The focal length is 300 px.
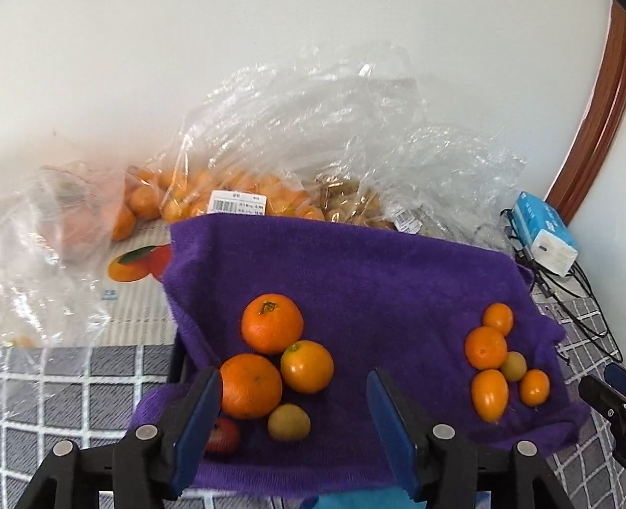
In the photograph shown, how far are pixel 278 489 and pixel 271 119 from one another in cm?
31.5

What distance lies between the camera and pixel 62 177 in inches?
8.47

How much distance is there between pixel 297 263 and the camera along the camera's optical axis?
26.5 centimetres

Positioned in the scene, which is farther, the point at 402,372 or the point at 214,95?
the point at 214,95

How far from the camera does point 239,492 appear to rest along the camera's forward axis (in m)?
0.132

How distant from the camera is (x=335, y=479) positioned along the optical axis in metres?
0.123

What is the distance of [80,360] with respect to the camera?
0.159m

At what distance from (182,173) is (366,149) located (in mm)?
203

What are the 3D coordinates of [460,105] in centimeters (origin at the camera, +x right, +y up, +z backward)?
(20.9, 21.8, -35.6)

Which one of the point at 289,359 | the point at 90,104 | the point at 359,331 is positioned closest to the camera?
the point at 289,359

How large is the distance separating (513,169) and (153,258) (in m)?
0.414

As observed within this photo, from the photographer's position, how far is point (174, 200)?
27.7 cm

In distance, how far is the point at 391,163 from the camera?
1.084ft

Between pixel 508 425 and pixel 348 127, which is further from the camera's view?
pixel 348 127

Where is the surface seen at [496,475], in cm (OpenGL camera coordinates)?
(5.0, -5.4, -5.2)

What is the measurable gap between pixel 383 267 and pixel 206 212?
0.584 ft

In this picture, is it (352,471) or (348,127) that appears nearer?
(352,471)

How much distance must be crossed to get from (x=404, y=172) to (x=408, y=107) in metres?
0.085

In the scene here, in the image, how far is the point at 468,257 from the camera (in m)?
0.293

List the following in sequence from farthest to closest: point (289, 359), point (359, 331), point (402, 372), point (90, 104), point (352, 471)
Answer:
1. point (90, 104)
2. point (359, 331)
3. point (402, 372)
4. point (289, 359)
5. point (352, 471)

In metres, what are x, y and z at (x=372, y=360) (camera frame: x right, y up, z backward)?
(0.045, -0.078, -0.213)

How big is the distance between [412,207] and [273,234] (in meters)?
0.155

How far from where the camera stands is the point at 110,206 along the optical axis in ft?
0.733
